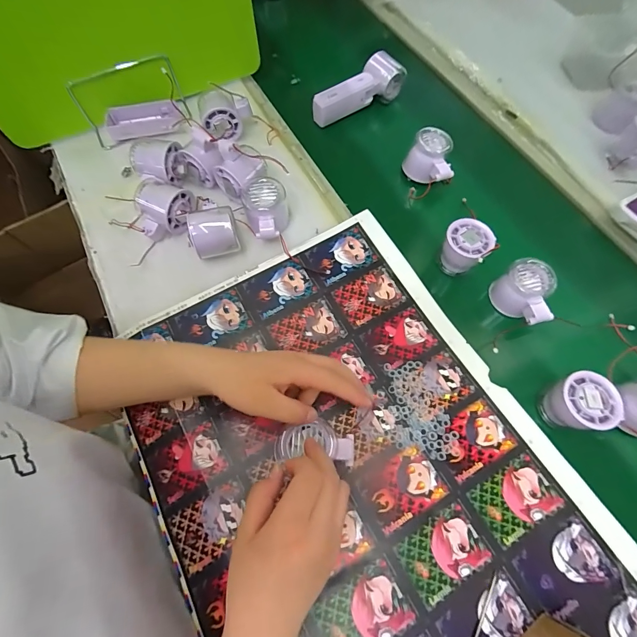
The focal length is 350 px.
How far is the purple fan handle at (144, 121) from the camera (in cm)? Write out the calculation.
Edges: (105, 127), (183, 114)
True size ≈ 12.5 cm
Size in pixels = sqrt((183 - 105)^2 + (127 - 114)^2) = 79 px
Depth = focal length * true size / size in pixels = 350 * 12.5 / 79 = 55.4 cm
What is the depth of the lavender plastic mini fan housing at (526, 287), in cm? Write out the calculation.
Edges: (488, 290), (555, 289)
True size ≈ 8.3 cm
Size in pixels = sqrt((555 - 488)^2 + (290 - 289)^2) = 67 px
Depth = focal length * true size / size in pixels = 350 * 8.3 / 67 = 43.4 cm
